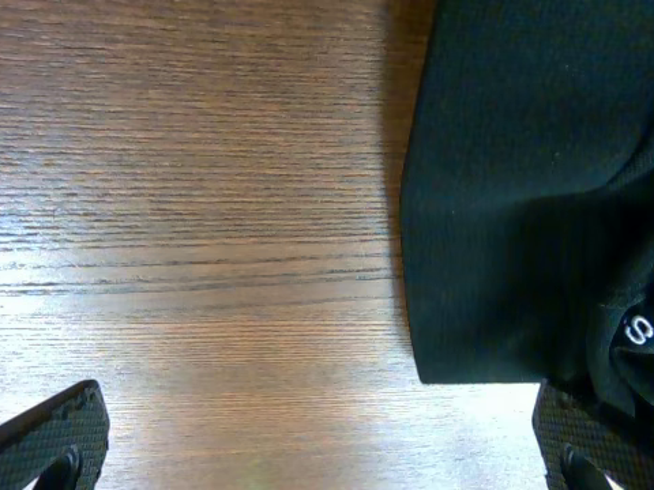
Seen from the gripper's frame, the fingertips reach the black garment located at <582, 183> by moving 8.1 cm to the right, 3.0 cm up and 6.1 cm forward.
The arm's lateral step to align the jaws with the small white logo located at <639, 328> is 10.9 cm to the right.
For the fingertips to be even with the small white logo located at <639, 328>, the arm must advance 5.2 cm.
